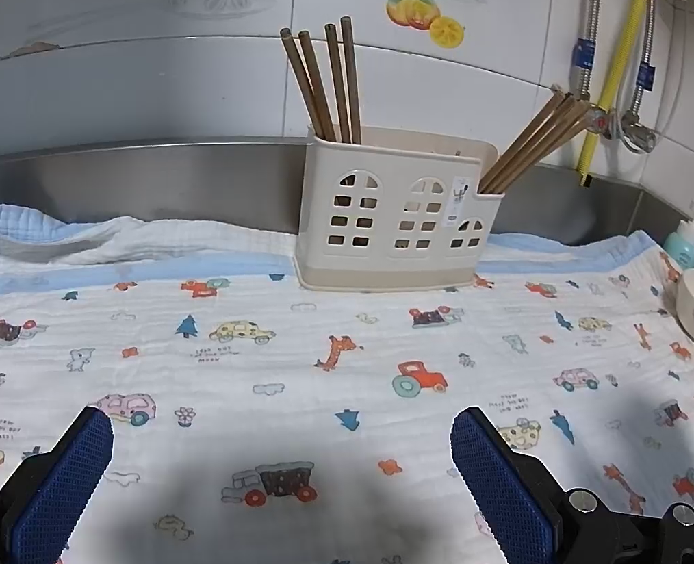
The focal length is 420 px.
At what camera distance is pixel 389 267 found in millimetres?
397

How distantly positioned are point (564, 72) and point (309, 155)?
0.406 meters

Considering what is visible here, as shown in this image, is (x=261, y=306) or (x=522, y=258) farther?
(x=522, y=258)

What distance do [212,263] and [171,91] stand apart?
0.180 metres

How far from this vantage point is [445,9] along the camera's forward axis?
39.3cm

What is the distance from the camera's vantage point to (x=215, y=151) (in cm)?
38.3

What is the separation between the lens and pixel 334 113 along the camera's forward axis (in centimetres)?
42.4

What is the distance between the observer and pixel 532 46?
17.46 inches

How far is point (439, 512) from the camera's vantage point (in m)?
0.221

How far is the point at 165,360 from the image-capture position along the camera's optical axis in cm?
28.3

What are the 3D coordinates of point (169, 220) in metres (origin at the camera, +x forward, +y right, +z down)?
(0.391, -0.175, -0.062)

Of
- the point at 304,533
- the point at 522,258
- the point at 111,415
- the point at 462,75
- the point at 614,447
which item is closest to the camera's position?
the point at 304,533

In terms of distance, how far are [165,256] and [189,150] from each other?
0.107m

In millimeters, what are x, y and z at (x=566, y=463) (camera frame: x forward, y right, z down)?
(259, 166, 128)

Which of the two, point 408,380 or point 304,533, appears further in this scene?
point 408,380

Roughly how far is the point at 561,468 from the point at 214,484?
23.6 cm

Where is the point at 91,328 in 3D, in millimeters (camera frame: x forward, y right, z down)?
(295, -205, 37)

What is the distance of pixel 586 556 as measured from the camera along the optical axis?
0.053m

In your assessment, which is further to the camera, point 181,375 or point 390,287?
point 390,287

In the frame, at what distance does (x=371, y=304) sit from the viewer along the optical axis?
388 mm

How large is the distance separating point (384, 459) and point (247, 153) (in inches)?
11.97

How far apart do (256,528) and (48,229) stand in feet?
1.097

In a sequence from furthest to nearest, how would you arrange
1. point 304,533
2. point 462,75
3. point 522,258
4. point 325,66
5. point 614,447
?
point 522,258, point 462,75, point 325,66, point 614,447, point 304,533
